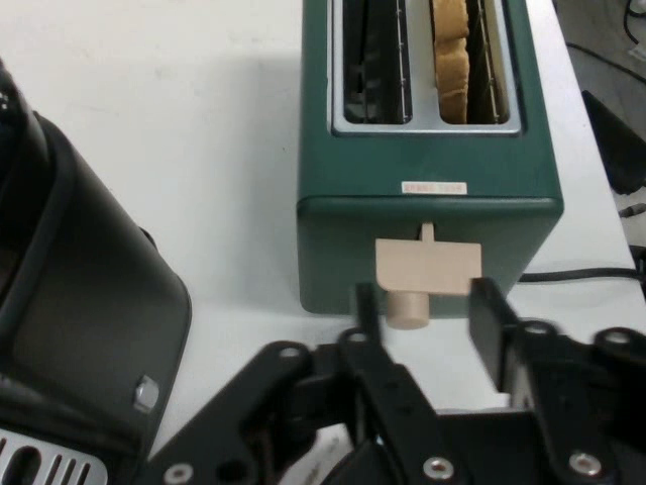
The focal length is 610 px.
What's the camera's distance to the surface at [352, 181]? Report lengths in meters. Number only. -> 0.285
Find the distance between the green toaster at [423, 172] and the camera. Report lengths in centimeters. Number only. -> 28.6
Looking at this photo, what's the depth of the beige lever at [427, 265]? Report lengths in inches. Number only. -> 11.2
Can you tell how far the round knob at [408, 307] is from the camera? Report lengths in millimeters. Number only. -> 360
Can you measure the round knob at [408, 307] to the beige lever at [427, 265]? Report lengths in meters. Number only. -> 0.080
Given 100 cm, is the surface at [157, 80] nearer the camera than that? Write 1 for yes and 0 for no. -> 1
